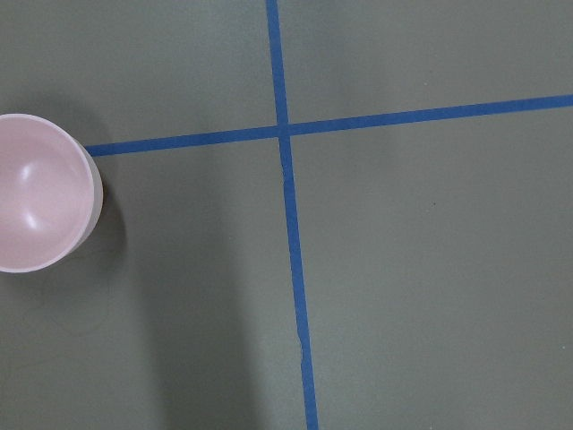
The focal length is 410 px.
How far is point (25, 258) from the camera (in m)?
0.33
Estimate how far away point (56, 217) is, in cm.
36.6
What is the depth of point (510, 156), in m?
0.36
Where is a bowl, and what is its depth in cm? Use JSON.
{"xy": [36, 204], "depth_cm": 36.5}
